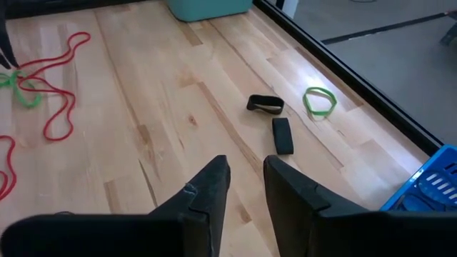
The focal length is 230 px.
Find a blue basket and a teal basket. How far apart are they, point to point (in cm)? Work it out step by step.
Blue basket: at (427, 193), depth: about 28.4 cm
Teal basket: at (189, 10), depth: about 46.1 cm
Offset across the image: about 44.9 cm
Depth offset = 46.1 - 28.4 = 17.7 cm
Straight-line distance = sqrt(offset across the image^2 + depth offset^2) = sqrt(44.9^2 + 17.7^2) = 48.3 cm
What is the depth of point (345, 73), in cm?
40.5
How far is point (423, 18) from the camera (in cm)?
256.4
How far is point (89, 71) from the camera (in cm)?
37.1
